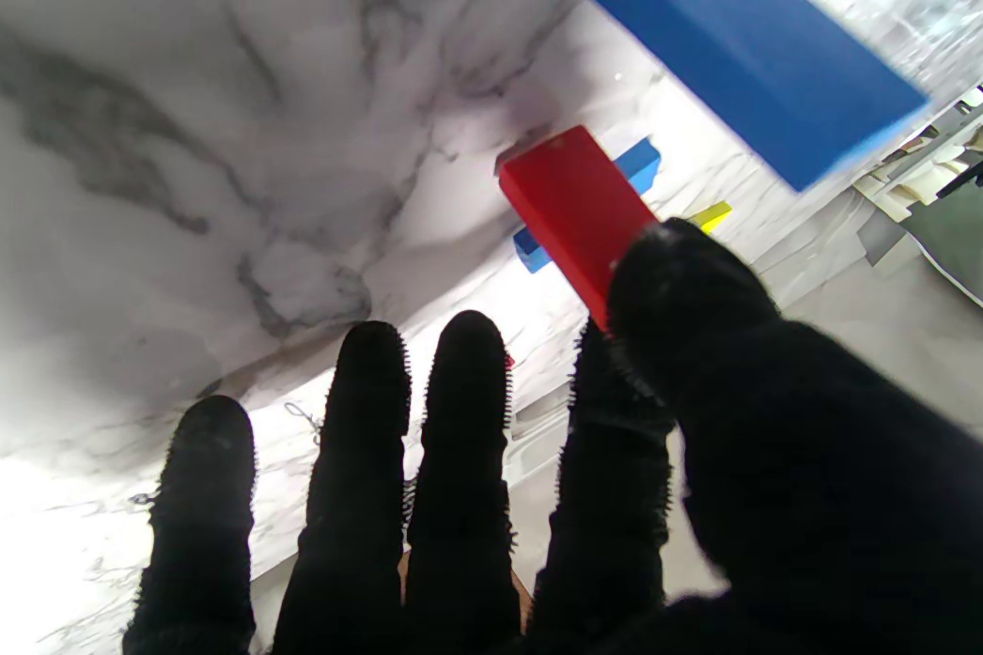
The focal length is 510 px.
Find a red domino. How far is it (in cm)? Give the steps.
Position in the image: (577, 209)
Endpoints: (543, 248), (632, 184)
Apparent span = √((632 - 543)² + (248 - 184)²) = 110 px
Real span ≈ 2.3 cm
Distance from the camera = focal length · real span / apparent span = 510 · 2.3 / 110 = 10.7 cm
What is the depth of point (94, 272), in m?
0.067
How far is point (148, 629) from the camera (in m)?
0.103
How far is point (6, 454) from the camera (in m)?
0.089
